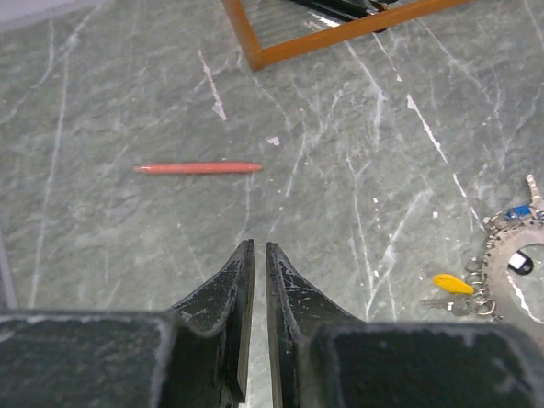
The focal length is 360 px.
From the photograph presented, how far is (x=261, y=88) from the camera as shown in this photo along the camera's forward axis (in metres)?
0.446

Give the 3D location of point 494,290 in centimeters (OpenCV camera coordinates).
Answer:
(24.3, 9.5, 39.5)

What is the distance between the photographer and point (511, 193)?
424 mm

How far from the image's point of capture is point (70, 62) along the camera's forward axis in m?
0.446

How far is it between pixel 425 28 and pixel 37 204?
53.2 centimetres

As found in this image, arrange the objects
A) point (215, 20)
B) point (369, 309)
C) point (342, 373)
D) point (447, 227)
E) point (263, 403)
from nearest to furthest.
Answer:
1. point (342, 373)
2. point (263, 403)
3. point (369, 309)
4. point (447, 227)
5. point (215, 20)

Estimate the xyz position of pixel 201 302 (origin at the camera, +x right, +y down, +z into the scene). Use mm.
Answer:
(-17, 24, 87)

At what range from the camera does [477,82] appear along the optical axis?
1.511 ft

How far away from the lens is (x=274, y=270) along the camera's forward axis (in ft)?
0.379

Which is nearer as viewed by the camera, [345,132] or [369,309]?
[369,309]

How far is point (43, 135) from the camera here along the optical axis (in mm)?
420

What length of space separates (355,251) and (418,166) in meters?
0.129

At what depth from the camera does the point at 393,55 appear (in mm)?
466

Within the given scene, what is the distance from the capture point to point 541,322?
0.389m

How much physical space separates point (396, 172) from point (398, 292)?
13.8 centimetres

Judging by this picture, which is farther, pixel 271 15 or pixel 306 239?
pixel 271 15

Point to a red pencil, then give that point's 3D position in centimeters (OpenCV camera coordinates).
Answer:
(198, 168), at (-8.5, -4.0, 41.0)

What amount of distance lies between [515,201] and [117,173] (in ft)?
1.524
